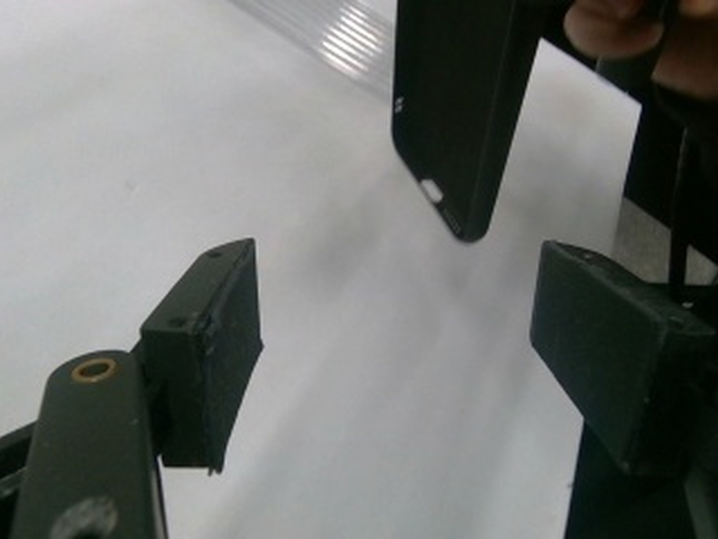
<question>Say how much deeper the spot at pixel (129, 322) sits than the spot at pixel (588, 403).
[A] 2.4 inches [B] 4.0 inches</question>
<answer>[B] 4.0 inches</answer>
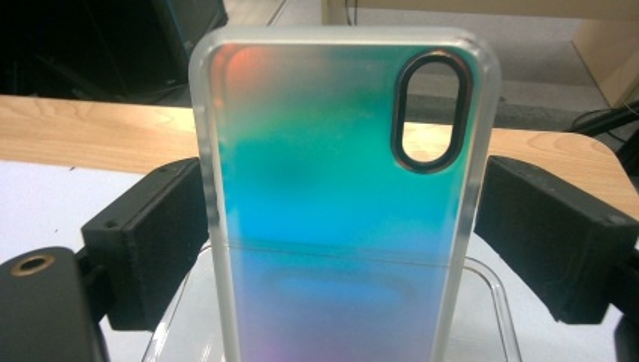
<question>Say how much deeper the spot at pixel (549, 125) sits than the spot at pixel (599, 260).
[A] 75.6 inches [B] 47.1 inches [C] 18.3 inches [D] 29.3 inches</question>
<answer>[B] 47.1 inches</answer>
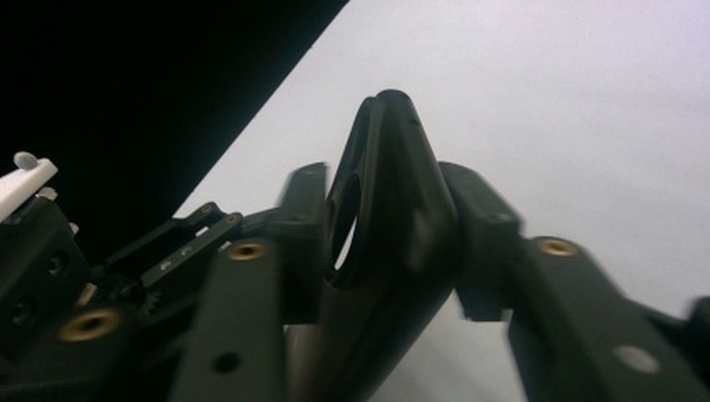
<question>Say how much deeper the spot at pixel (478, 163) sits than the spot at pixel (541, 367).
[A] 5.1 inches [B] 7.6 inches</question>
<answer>[B] 7.6 inches</answer>
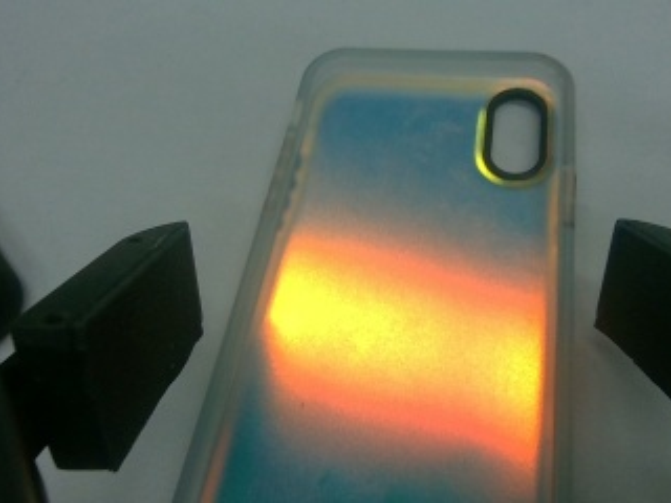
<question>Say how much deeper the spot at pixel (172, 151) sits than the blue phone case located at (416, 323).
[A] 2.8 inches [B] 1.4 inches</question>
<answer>[B] 1.4 inches</answer>
